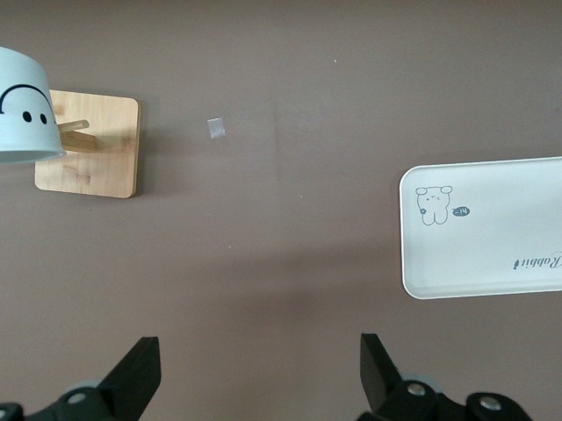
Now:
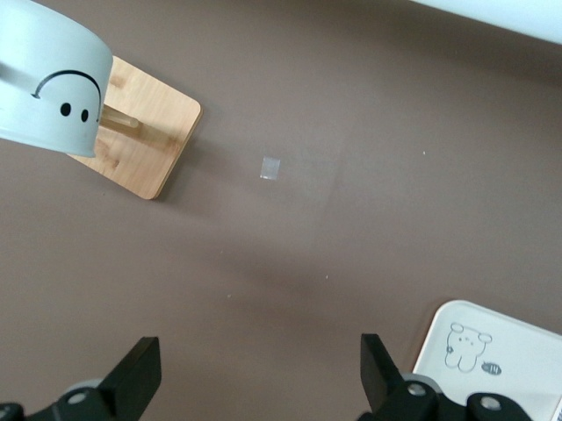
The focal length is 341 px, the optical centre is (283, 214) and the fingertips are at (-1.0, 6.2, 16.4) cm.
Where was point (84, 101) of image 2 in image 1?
[37, 107]
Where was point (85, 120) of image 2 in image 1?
[45, 122]
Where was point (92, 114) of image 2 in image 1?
[49, 116]
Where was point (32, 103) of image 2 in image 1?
[1, 119]
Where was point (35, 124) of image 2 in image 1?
[10, 134]
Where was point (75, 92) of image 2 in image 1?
[27, 101]
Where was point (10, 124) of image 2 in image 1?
out of view
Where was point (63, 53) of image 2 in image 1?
[4, 72]
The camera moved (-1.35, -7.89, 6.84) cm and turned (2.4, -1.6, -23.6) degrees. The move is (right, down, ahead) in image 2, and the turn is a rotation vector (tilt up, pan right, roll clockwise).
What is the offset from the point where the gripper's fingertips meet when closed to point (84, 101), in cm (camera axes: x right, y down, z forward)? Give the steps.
Same point in image 1: (37, 107)
Lens distortion: small
Corrected for the turn = (37, 107) rotated by (-2.4, 1.6, 23.6) degrees = (113, 40)
Disparity in y = 40 − 101 = -61 px
Pixels from centre = 40 − 214 = -174 px
Depth = (focal length × move down − pixels from centre × move ahead) ÷ disparity = (341 × (-7.89) − (-174) × 6.84) ÷ (-61) = (-2690.49 − (-1190.16)) ÷ (-61) = -1500.33 ÷ (-61) = 24.6 cm
Right of the camera ≈ -14.6 cm
Down from the camera ≈ -8.2 cm
From the fingertips = (right, down, depth) − fingertips = (-14.6, -8.2, 24.6) − (-1.0, 6.2, 16.4) = (-13.6, -14.4, 8.2) cm
Between the fingers? no
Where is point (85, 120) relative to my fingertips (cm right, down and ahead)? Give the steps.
Same point in image 1: (45, 122)
Lens distortion: small
Corrected for the turn = (45, 122) rotated by (-2.4, 1.6, 23.6) degrees = (114, 56)
Disparity in y = 56 − 120 = -64 px
Pixels from centre = 56 − 214 = -158 px
Depth = (focal length × move down − pixels from centre × move ahead) ÷ disparity = (341 × (-7.89) − (-158) × 6.84) ÷ (-64) = (-2690.49 − (-1080.72)) ÷ (-64) = -1609.77 ÷ (-64) = 25.2 cm
Right of the camera ≈ -14.8 cm
Down from the camera ≈ -7.0 cm
From the fingertips = (right, down, depth) − fingertips = (-14.8, -7.0, 25.2) − (-1.0, 6.2, 16.4) = (-13.8, -13.2, 8.8) cm
Between the fingers? no
